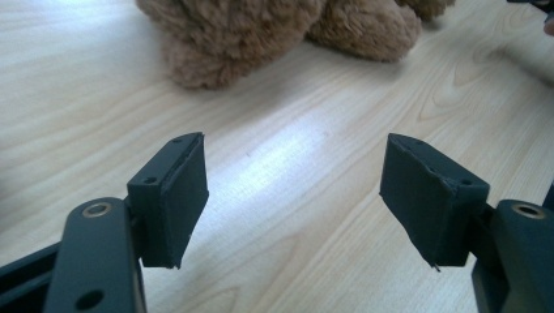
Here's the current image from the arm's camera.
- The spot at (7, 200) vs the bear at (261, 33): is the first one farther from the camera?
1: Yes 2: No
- 2
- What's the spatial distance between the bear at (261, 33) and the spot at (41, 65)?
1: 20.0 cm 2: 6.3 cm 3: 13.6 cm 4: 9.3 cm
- 3
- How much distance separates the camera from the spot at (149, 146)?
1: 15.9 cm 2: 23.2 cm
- 1
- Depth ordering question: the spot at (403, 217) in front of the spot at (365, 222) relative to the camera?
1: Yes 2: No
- 1
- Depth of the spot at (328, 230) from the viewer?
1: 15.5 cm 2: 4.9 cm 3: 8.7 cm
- 1
